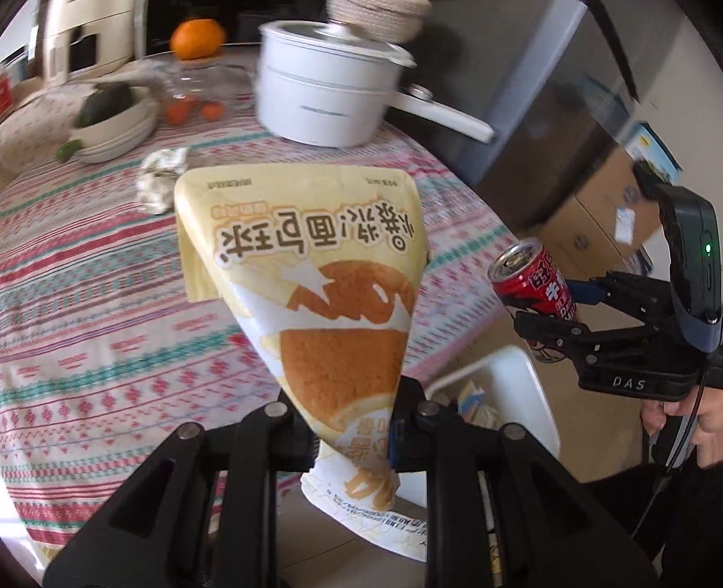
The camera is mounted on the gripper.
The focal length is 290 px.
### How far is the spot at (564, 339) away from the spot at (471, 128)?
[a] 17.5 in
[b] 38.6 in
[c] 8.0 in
[a]

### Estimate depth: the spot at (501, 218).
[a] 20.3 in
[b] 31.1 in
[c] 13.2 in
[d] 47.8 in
[b]

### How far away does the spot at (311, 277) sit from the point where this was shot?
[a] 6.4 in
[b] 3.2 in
[b]

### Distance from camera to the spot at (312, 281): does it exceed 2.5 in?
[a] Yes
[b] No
[a]

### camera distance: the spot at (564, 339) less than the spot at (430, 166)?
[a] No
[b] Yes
[b]

